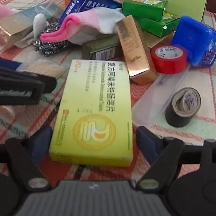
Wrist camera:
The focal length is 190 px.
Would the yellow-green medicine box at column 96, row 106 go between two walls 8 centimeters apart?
Yes
